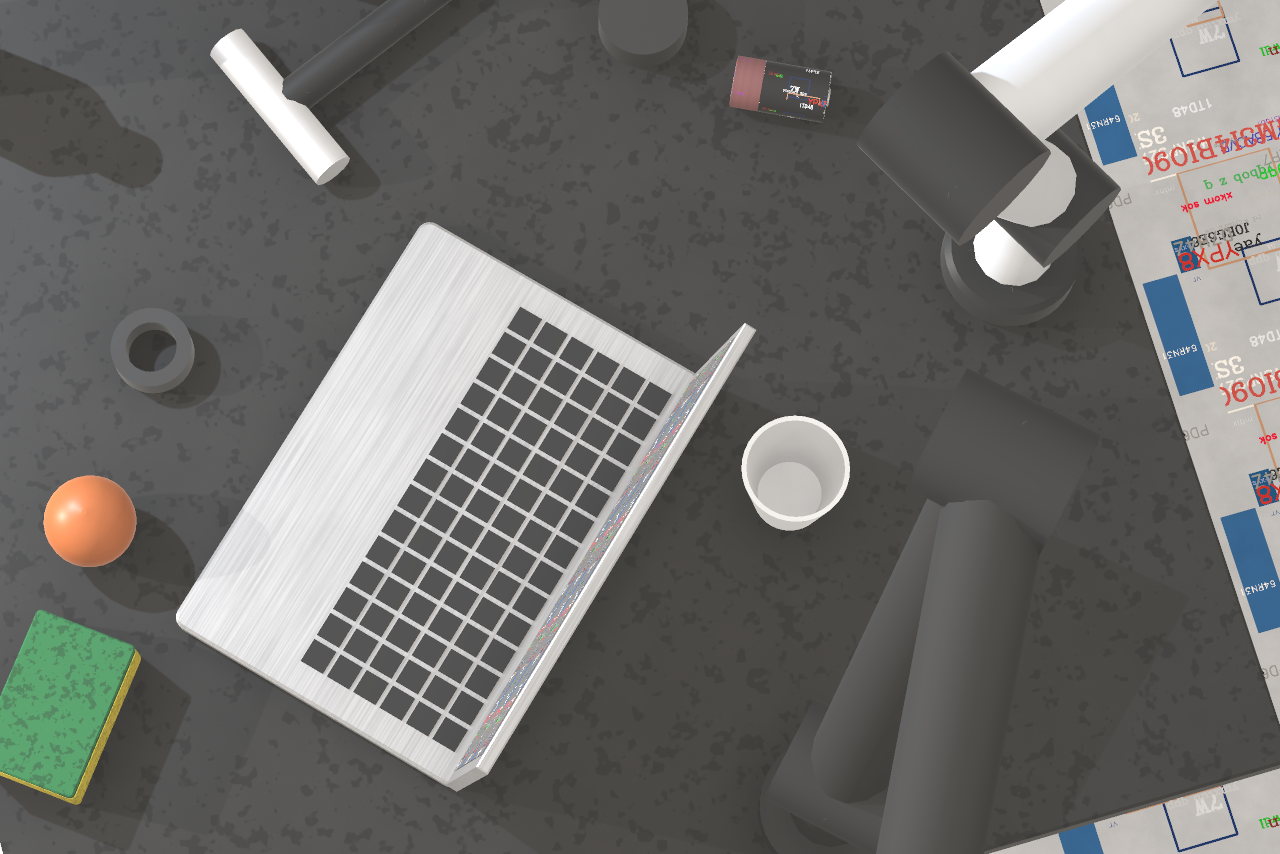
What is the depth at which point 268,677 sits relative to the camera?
2.37 metres

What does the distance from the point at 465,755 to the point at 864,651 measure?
1.241 feet

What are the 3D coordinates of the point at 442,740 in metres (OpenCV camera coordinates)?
(-0.121, 0.193, 2.357)

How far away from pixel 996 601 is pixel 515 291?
0.67 meters

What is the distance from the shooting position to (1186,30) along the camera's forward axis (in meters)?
3.40

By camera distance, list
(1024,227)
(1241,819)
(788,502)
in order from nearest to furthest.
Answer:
1. (1024,227)
2. (788,502)
3. (1241,819)

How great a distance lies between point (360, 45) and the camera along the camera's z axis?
96.19 inches

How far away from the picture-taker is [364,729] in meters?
2.36

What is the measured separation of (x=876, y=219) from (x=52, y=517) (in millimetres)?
553

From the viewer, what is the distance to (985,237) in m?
2.35

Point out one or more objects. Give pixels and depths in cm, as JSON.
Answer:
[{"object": "hammer", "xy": [315, 80], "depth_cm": 243.8}]

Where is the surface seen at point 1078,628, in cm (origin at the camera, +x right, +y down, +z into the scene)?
(27.3, 12.6, 239.1)

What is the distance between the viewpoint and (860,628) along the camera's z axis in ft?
7.84

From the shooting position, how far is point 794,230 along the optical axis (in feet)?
8.02

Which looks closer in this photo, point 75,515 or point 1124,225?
point 75,515

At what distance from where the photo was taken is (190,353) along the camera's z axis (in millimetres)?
2403

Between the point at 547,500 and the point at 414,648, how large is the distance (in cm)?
12.4

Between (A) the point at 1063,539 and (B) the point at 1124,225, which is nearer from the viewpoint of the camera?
(A) the point at 1063,539
